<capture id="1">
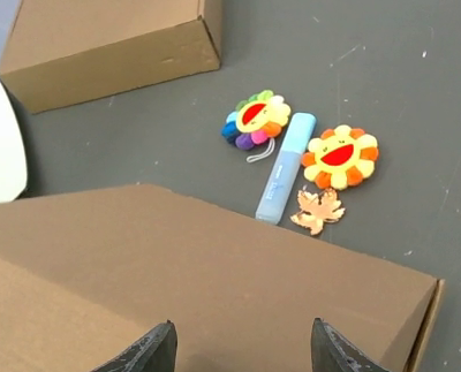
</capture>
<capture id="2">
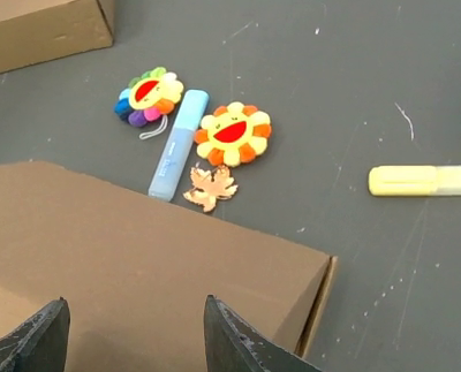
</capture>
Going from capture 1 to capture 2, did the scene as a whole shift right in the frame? No
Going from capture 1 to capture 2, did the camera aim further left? No
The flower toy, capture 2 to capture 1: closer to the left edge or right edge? Right edge
